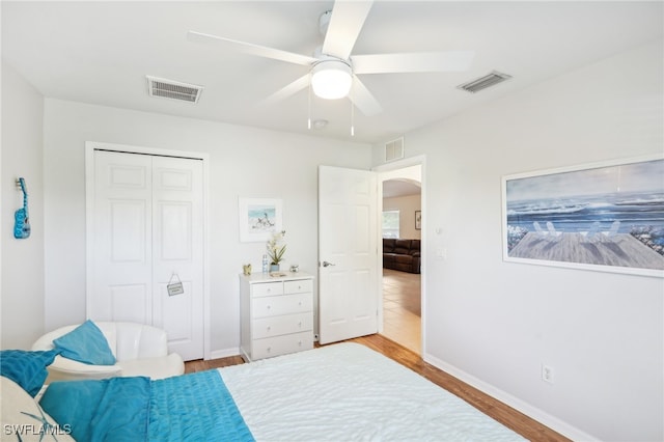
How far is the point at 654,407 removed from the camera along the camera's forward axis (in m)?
1.80

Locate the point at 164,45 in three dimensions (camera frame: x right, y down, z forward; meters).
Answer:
(-1.02, -1.07, 1.91)

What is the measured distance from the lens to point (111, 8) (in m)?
1.59

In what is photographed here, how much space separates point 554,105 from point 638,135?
21.9 inches

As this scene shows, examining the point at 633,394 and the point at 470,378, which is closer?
the point at 633,394

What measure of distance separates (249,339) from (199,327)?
57 cm

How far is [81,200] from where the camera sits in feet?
9.20

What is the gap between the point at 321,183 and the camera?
3.78 metres

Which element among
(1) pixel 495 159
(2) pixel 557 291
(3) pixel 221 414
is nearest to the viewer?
(3) pixel 221 414

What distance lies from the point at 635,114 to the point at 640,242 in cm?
77

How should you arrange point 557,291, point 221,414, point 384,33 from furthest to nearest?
1. point 557,291
2. point 384,33
3. point 221,414

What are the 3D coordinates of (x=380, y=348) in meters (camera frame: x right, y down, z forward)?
(0.56, 1.48, 3.66)

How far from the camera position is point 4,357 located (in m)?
1.16

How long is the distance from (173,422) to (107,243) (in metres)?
2.24

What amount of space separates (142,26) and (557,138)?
275 centimetres

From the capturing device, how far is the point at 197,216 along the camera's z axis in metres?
3.25

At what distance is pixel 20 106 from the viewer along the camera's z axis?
7.45ft

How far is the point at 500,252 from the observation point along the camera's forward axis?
2.62 m

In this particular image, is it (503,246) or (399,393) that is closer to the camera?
(399,393)

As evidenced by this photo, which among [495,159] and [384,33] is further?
[495,159]

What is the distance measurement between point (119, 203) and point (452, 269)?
3225 millimetres

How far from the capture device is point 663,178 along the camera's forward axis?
5.81 feet

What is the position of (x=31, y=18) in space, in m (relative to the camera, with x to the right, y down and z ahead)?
(-1.59, -1.08, 1.67)
